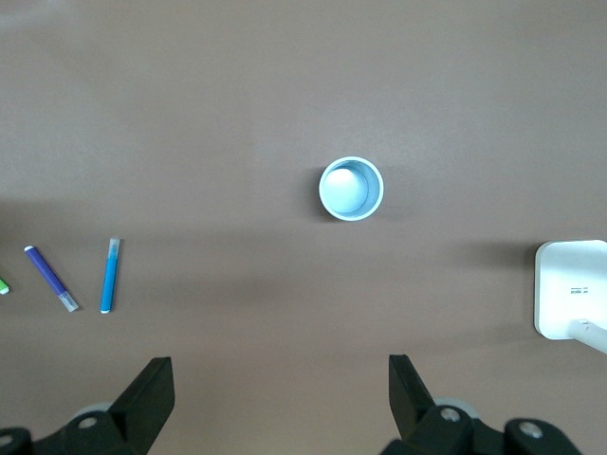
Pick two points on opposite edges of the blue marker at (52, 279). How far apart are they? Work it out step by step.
Actual span ≈ 13.1 cm
Endpoints: (27, 246), (75, 309)
Span in pixels = √((75 - 27)² + (309 - 246)²) = 79 px
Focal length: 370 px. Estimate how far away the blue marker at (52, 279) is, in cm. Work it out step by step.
Distance = focal length · actual span / span in pixels = 370 · 13.1 / 79 = 61.4 cm
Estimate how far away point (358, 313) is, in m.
0.63
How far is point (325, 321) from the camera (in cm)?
63.7
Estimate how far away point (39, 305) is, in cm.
63.7
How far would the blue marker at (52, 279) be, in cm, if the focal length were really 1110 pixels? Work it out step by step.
Distance = focal length · actual span / span in pixels = 1110 · 13.1 / 79 = 184.1 cm
